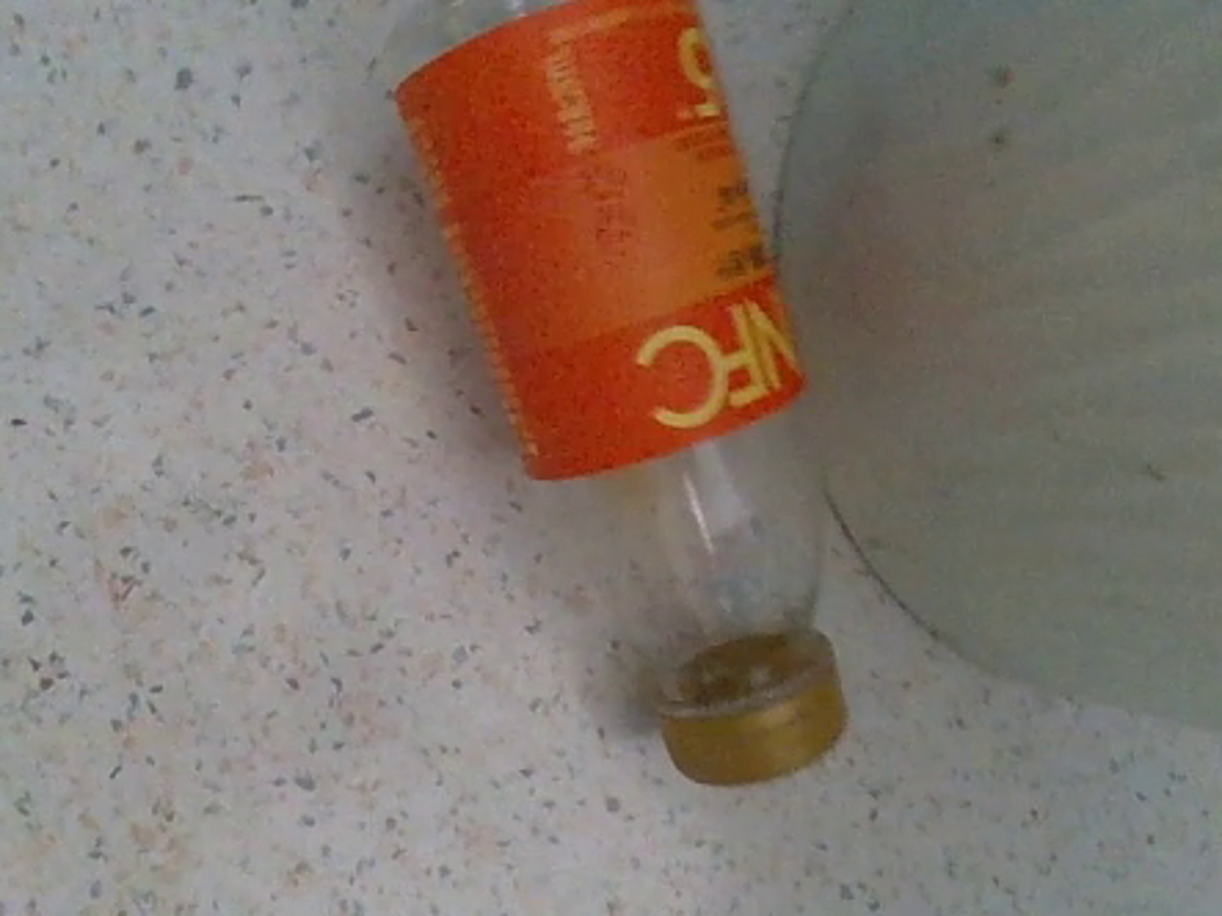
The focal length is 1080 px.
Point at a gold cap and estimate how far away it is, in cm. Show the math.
Pixel: (754, 713)
Edges: (664, 727), (839, 692)
Span in the image = √((839 − 664)² + (727 − 692)²) = 178 px
Real span ≈ 3.6 cm
Depth = focal length × real span ÷ span in the image = 1080 × 3.6 ÷ 178 = 21.8 cm
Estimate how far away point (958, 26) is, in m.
0.191
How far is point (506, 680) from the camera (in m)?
0.237
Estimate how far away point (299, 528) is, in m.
0.219
